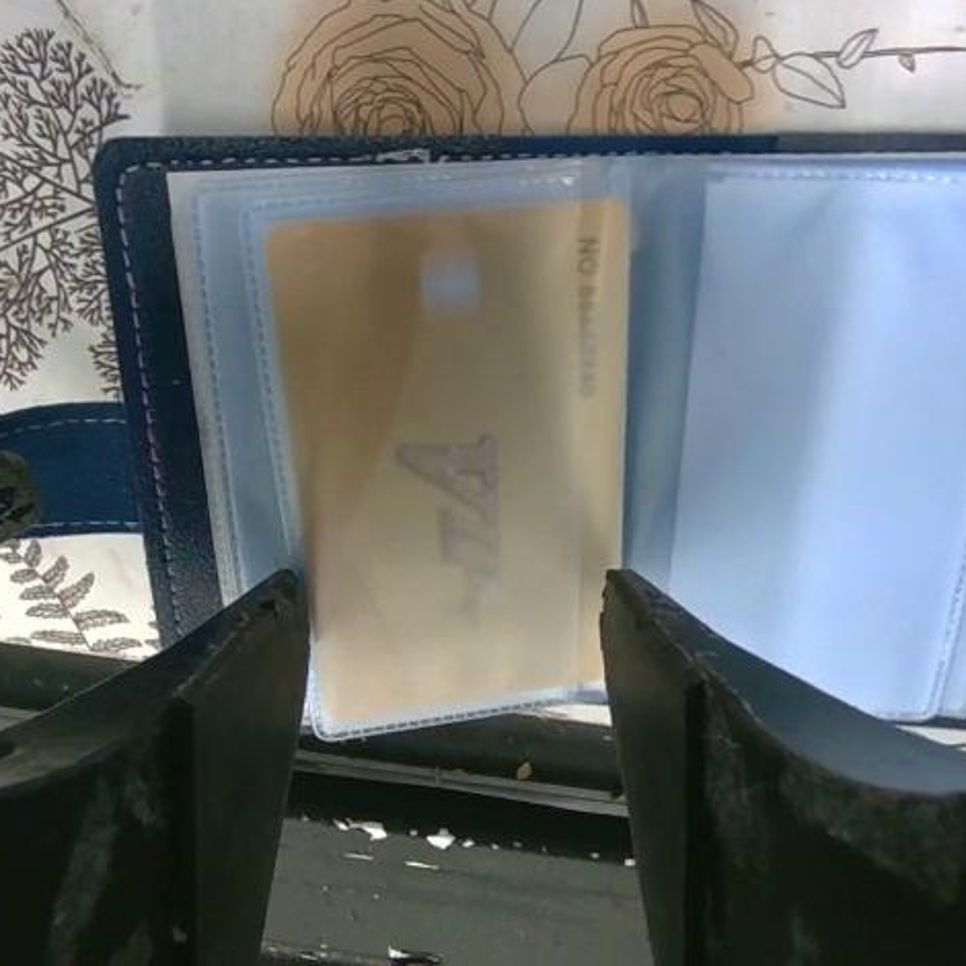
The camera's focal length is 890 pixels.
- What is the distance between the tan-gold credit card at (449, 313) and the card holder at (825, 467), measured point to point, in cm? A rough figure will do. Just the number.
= 7
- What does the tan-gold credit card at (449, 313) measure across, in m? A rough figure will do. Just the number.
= 0.05
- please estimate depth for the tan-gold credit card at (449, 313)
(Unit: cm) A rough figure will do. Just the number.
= 13
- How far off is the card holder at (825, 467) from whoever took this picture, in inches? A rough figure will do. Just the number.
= 6
